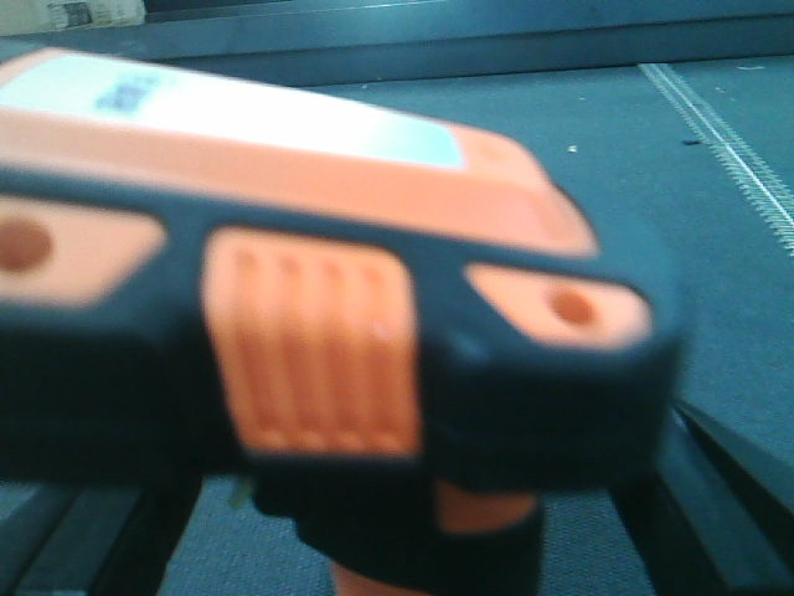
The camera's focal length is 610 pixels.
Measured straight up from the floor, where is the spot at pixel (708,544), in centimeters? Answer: 14 cm
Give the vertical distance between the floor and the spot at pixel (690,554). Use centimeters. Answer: 13 cm
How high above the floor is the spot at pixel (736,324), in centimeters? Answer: 0 cm
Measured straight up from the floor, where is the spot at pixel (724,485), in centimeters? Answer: 14 cm
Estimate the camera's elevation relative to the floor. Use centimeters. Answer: 20 cm
